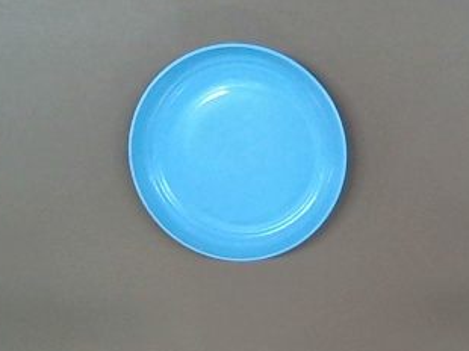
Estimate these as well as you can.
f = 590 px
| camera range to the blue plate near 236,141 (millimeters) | 549 |
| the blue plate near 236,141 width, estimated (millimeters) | 199 |
